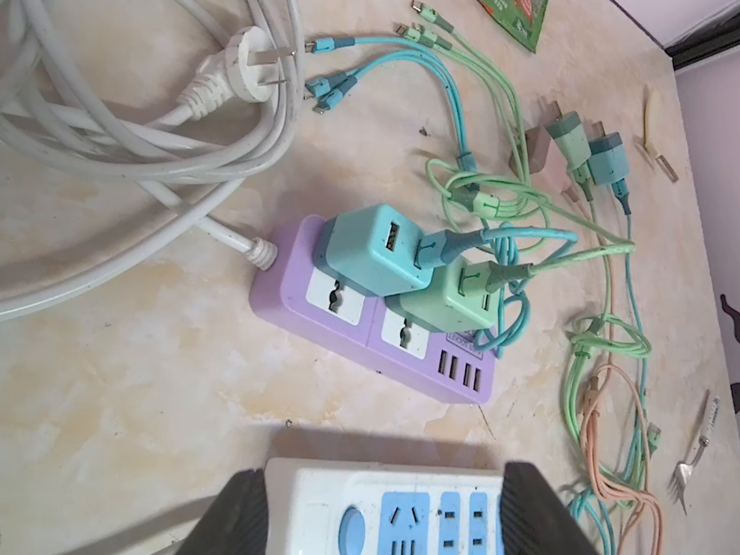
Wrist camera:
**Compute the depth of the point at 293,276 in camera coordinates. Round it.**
0.24m

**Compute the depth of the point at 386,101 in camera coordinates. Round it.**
0.34m

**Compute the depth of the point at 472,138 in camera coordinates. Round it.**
0.40m

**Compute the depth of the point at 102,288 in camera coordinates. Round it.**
0.22m

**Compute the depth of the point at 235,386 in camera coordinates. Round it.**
0.25m

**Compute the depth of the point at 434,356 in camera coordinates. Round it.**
0.29m

